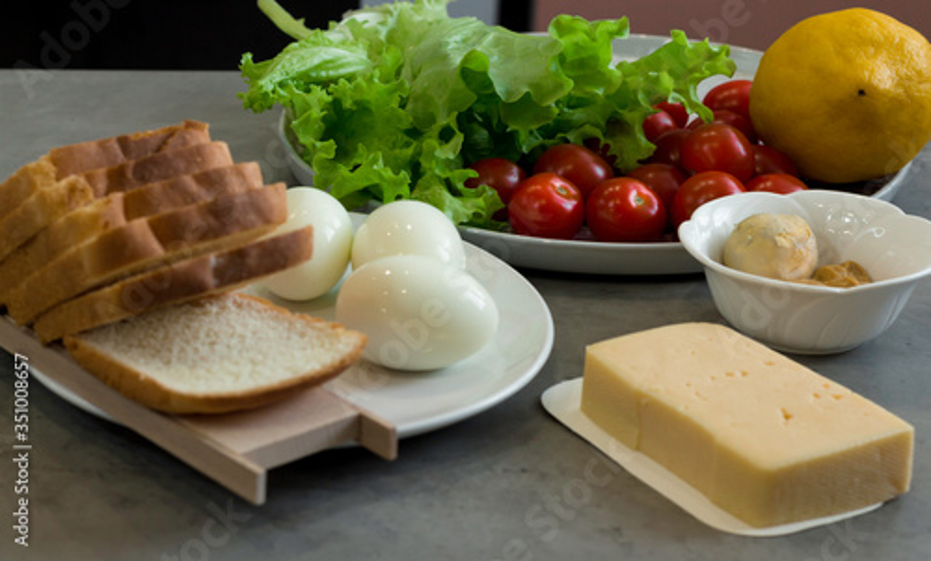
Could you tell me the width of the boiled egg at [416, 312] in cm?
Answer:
4.0
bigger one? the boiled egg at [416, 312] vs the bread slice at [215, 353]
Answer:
bread slice
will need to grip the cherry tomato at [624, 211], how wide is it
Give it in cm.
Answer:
2.7
